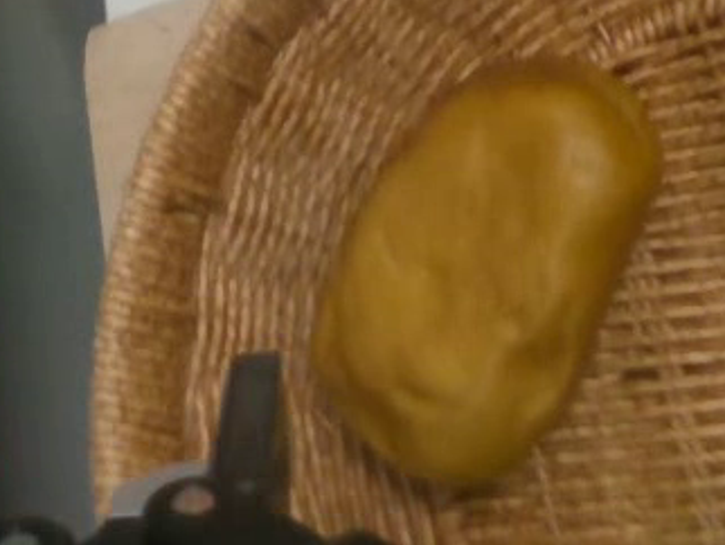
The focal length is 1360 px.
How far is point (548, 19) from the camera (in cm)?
32.1
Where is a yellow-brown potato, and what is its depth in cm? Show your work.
Position in the image: (491, 237)
Opposite edges: (396, 462), (564, 64)
Size in pixels = √((564 − 396)² + (462 − 64)²) = 432 px
True size ≈ 8.8 cm
Distance = focal length × true size ÷ size in pixels = 1360 × 8.8 ÷ 432 = 27.7 cm
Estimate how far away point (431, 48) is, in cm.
32.3
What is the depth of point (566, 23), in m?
0.32
